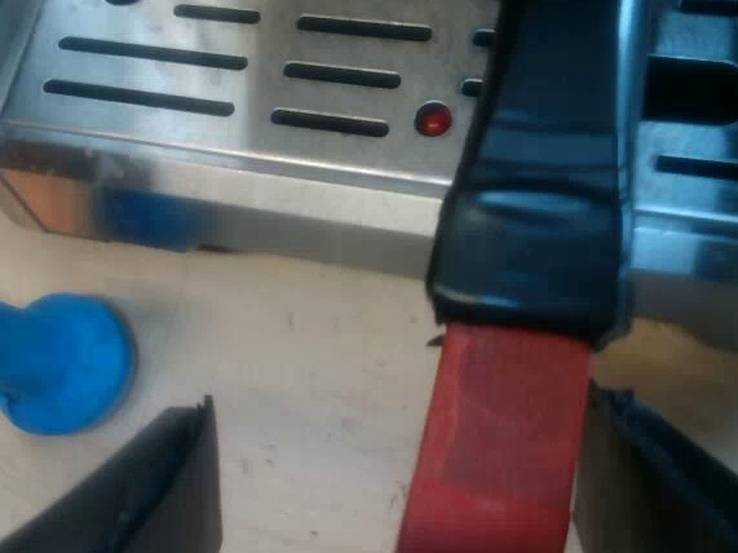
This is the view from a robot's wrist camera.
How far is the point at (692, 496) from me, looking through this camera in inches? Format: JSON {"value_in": 3.3}
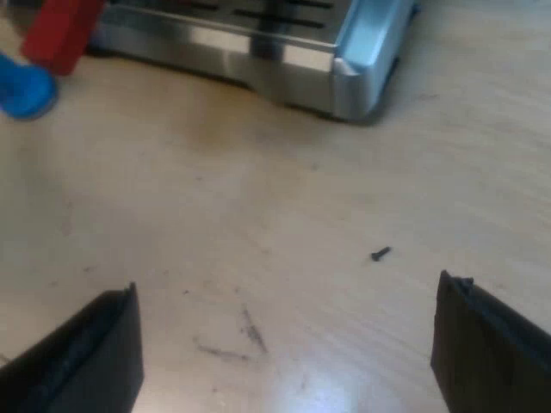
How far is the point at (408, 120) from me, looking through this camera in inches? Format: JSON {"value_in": 14.3}
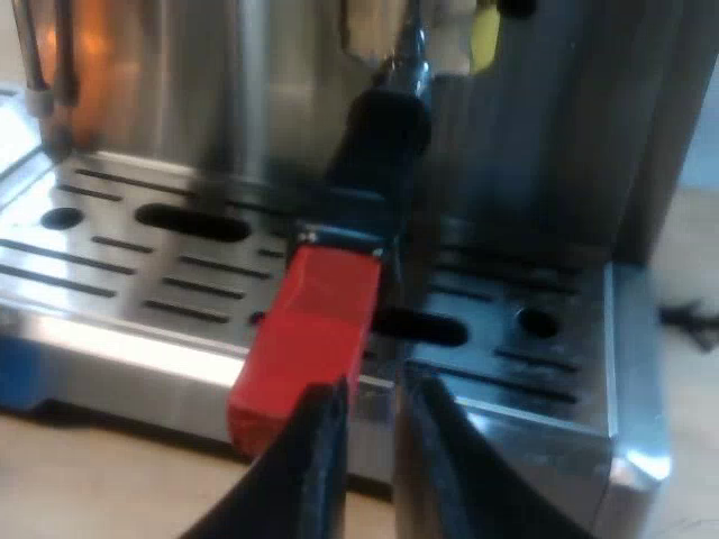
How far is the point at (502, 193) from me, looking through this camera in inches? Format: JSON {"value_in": 14.1}
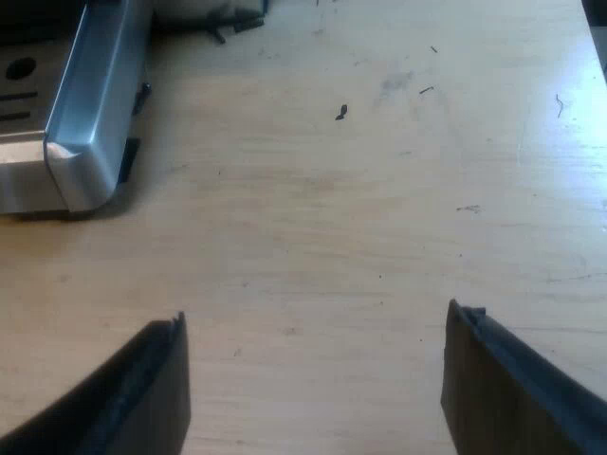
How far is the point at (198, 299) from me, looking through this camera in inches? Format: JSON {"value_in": 12.7}
